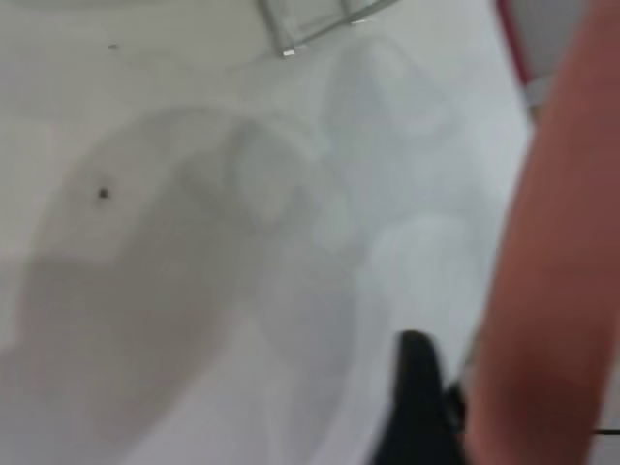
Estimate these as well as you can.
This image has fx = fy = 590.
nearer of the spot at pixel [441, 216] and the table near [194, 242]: the table near [194, 242]
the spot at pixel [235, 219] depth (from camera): 29.8 centimetres
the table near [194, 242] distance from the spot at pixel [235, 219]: 3.0 centimetres
